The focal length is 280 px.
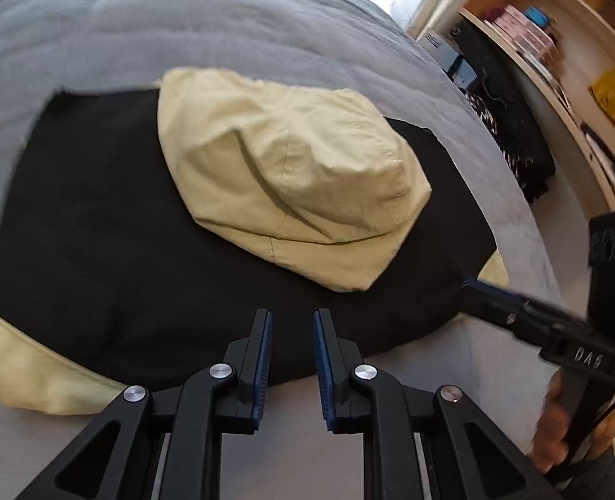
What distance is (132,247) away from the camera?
164 mm

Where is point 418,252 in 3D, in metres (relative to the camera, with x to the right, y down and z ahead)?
(0.118, 0.002, 0.282)

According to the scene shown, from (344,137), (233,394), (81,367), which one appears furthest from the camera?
(344,137)

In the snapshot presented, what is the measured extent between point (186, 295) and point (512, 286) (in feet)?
1.55

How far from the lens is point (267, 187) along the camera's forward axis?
8.04 inches

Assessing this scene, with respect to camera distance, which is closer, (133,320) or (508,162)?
(133,320)

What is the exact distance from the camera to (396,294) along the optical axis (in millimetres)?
251

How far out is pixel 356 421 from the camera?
0.07m

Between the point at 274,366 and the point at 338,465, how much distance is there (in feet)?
0.34

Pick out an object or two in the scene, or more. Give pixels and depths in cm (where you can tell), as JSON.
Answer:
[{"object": "garment", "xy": [116, 229], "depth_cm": 16.3}, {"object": "grey bed cover", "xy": [116, 29]}]

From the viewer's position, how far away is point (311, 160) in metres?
0.19

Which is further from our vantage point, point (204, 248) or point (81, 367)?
point (204, 248)

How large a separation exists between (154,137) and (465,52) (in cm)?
127.0

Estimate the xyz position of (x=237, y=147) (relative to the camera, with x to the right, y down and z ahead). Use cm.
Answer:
(-5.1, -7.7, 19.7)

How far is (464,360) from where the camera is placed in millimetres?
267

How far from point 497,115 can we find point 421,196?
3.292 feet

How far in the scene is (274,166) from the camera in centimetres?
19.3

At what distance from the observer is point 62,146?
6.28 inches
